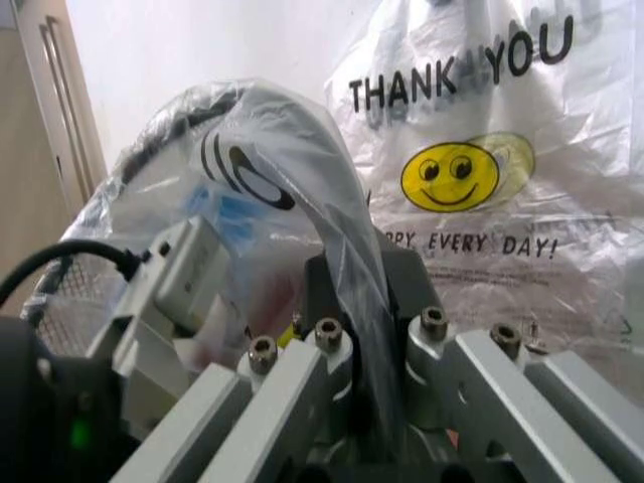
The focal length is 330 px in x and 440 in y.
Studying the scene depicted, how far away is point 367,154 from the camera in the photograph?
41.7 cm

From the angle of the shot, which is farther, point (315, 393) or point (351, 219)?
point (351, 219)

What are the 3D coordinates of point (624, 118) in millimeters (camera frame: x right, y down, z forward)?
(236, -73, 251)

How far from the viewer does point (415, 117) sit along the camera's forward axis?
0.382m

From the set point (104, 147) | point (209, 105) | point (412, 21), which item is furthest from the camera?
point (104, 147)

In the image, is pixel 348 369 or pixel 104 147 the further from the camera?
pixel 104 147

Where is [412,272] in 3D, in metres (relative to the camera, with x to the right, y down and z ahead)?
(0.032, 0.007, 0.114)

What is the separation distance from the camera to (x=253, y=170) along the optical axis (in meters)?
0.128

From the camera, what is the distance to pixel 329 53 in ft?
1.473

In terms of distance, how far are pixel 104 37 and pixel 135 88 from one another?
12.4 cm

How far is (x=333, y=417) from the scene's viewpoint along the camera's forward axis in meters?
0.088

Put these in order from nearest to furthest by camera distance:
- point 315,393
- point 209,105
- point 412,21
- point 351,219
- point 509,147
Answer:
point 315,393, point 351,219, point 209,105, point 509,147, point 412,21

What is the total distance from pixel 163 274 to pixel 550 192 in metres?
0.323

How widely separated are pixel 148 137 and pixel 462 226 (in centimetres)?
31.7

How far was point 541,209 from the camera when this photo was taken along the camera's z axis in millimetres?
304

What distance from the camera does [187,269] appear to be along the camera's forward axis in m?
0.144

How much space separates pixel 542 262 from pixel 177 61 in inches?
23.89

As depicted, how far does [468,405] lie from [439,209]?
0.324 meters

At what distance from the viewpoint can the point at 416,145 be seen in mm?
385

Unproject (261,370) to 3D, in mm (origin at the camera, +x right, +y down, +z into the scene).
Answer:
(-15, 25, 85)

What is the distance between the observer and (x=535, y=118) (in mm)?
301

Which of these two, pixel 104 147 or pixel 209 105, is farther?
pixel 104 147

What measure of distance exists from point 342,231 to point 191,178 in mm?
86
